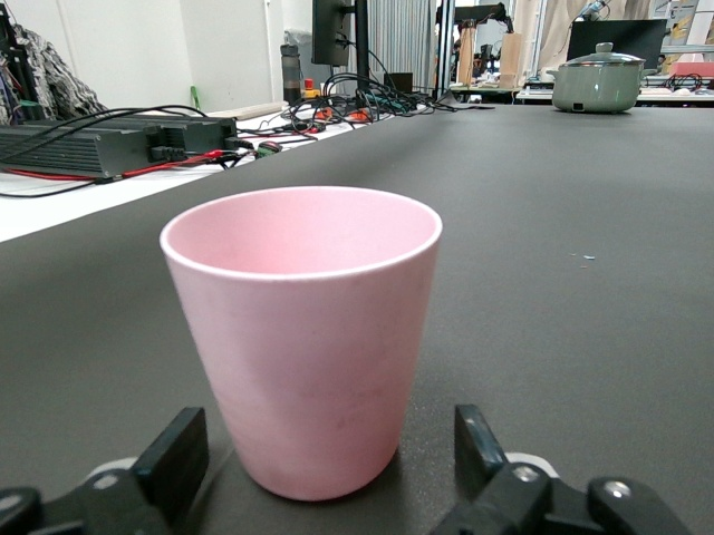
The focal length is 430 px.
Question: Which one is more in the foreground, point [648, 444] or point [296, 425]?
Answer: Point [296, 425] is closest.

Question: Which one is more in the foreground, point [479, 233] or point [283, 25]?
Answer: Point [479, 233] is closest.

Question: Which one is more in the foreground, point [636, 134] or point [416, 430]?
Answer: Point [416, 430] is closest.

Question: Distance of point [79, 381] from the lens? Measure in cm. A rough figure will do.
Answer: Point [79, 381] sits about 18 cm away.

Question: Calculate the distance from point [296, 425] to point [283, 25]. Measure in cm. A rough figure will do.
Answer: Around 286 cm.

Question: Point [648, 444] and point [479, 233]: distance? Measure in cm. A rough figure will do.
Answer: I'd say 22 cm.

